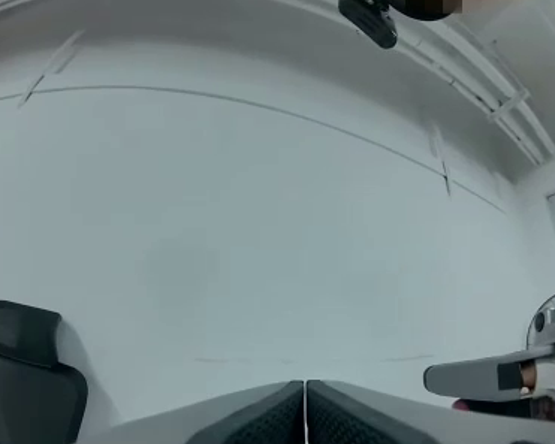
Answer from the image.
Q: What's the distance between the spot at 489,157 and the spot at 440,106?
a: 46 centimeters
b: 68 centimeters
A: b
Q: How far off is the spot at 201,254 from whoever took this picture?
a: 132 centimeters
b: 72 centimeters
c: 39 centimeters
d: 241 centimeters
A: b
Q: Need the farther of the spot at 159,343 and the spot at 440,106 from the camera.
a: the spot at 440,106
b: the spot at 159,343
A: a
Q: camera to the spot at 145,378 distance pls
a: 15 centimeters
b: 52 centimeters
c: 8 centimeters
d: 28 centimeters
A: b
